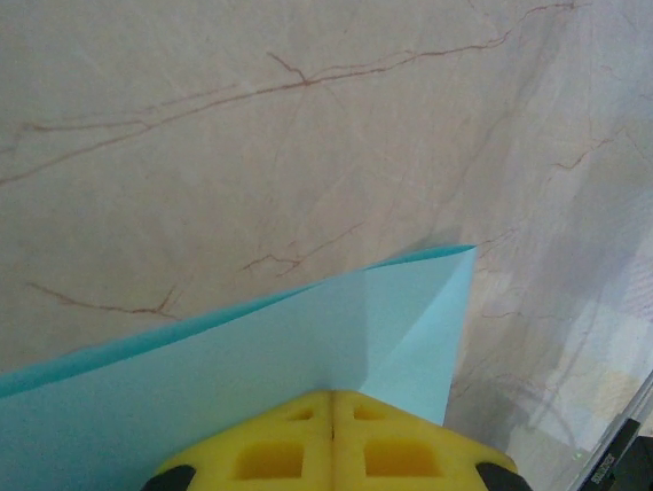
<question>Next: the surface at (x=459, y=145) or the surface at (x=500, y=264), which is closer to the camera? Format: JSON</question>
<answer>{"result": "surface at (x=459, y=145)"}</answer>
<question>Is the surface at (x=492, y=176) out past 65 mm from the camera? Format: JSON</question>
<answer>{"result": true}</answer>
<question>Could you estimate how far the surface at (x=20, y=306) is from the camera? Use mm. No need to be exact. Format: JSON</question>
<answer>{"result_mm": 50}</answer>
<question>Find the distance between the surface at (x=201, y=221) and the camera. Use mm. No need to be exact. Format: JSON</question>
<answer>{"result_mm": 63}</answer>
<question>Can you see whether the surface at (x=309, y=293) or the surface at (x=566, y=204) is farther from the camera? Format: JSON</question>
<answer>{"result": "surface at (x=566, y=204)"}</answer>
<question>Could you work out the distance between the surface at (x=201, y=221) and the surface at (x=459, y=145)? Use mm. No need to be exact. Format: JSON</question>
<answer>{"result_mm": 65}</answer>
